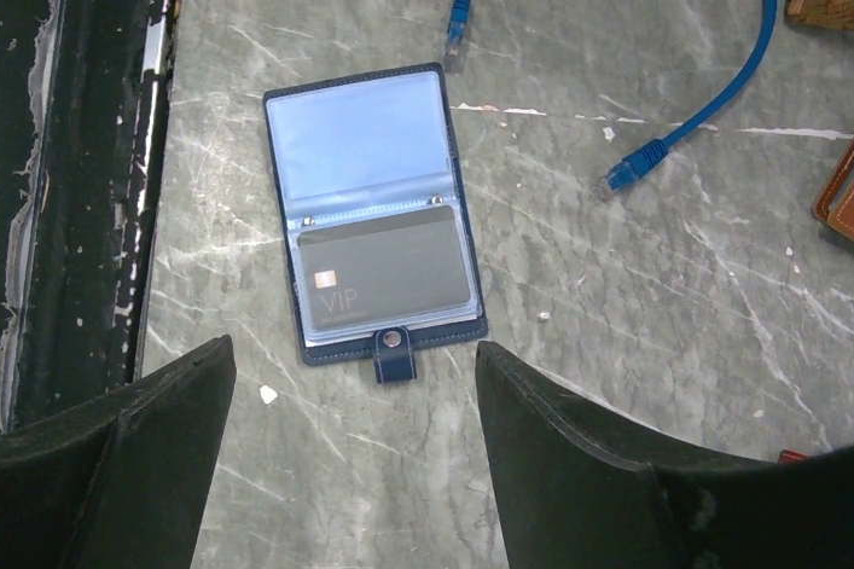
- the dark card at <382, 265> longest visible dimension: 9 centimeters
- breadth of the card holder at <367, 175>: 10 centimeters
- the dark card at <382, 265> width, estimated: 5 centimeters
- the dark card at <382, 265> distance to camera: 28 centimeters
